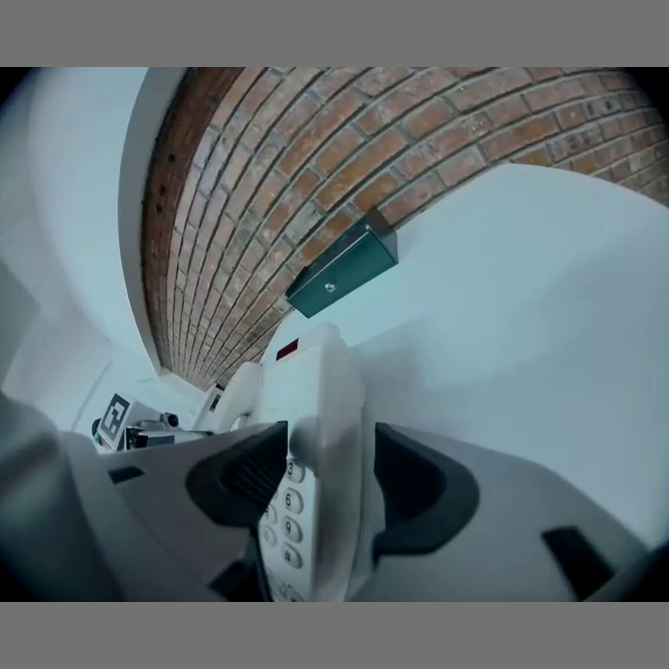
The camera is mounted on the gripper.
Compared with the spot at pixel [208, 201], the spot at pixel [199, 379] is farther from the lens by 125.2 centimetres.
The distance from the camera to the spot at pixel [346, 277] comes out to 30.5 centimetres.
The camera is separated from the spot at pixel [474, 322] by 12.8 centimetres.
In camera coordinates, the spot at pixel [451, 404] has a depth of 10.8 centimetres.
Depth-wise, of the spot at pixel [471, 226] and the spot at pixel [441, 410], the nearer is the spot at pixel [441, 410].
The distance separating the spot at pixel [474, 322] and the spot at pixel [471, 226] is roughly 16.9 centimetres.
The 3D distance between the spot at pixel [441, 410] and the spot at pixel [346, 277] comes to 25.5 centimetres.
